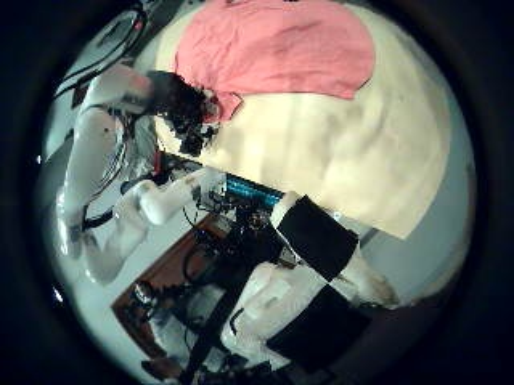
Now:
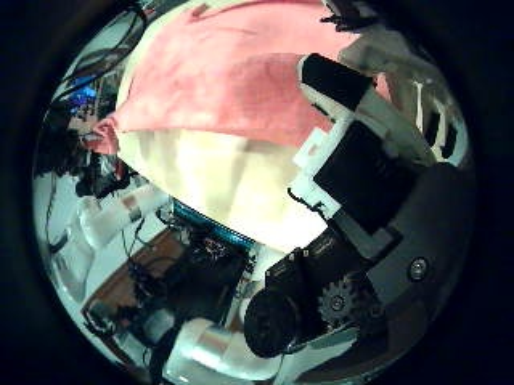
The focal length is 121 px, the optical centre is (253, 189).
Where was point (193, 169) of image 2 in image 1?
[251, 145]
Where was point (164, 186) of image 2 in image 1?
[218, 166]
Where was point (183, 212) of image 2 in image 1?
[235, 189]
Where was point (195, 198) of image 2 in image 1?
[252, 169]
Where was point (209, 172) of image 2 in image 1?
[266, 145]
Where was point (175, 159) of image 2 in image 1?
[234, 140]
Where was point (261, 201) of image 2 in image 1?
[309, 162]
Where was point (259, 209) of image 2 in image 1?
[308, 168]
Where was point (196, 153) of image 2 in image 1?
[254, 131]
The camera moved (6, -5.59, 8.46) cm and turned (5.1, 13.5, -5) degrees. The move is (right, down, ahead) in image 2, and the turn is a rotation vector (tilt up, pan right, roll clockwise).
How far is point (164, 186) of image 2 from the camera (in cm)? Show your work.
In image 1: (218, 166)
Lens distortion: too large to triangulate
Estimated depth ≈ 31.3 cm
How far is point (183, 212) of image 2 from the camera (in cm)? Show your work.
In image 1: (235, 189)
Lens distortion: too large to triangulate
Estimated depth ≈ 40.4 cm
